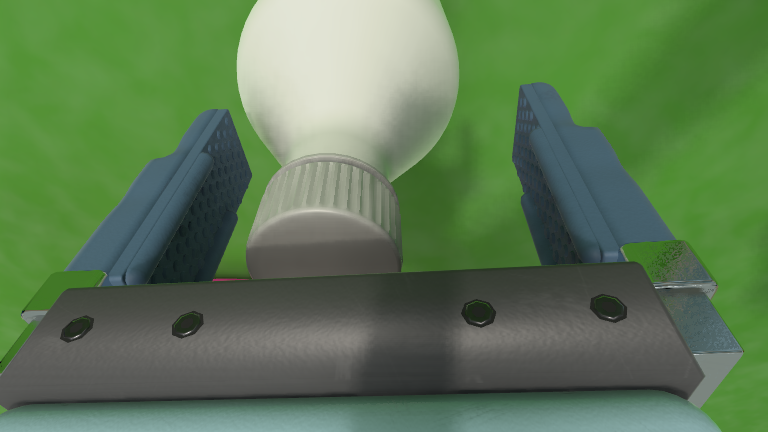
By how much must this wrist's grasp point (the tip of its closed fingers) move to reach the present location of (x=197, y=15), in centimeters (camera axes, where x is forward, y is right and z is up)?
(18.0, -13.9, 12.4)

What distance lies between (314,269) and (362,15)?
8.5cm

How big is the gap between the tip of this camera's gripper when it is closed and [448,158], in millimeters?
268

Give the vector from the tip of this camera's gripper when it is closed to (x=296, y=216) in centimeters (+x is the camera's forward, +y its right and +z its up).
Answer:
(-6.1, -1.5, -2.9)

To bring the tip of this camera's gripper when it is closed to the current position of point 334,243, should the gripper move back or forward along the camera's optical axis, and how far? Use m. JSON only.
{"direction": "back", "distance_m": 0.056}

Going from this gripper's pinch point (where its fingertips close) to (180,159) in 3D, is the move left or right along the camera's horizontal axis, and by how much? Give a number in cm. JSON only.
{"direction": "left", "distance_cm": 5.4}

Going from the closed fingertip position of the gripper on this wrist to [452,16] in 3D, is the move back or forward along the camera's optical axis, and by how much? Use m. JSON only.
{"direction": "forward", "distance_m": 0.177}

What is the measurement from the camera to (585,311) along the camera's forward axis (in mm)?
60

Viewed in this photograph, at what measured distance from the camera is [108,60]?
1.165 ft

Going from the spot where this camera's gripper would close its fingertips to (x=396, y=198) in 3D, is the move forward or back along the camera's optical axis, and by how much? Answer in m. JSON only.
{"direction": "back", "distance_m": 0.039}

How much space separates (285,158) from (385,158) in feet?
0.099

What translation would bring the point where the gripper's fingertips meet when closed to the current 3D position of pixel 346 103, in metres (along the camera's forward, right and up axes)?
(-0.026, -0.008, 0.004)

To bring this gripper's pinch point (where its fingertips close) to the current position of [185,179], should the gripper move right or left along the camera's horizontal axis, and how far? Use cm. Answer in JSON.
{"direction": "left", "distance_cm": 4.9}

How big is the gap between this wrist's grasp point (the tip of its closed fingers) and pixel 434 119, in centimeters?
2.3

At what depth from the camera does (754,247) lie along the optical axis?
1.563 feet

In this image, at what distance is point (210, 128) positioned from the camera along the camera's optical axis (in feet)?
0.445

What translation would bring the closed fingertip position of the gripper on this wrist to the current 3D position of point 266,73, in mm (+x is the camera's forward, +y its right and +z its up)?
(-9, -35, 18)

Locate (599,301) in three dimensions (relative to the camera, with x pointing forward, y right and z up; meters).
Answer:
(0.061, 0.030, -0.012)

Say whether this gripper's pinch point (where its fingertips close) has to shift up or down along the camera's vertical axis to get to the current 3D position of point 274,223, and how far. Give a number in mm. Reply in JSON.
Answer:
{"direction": "down", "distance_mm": 30}

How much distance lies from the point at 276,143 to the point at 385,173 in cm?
3.9
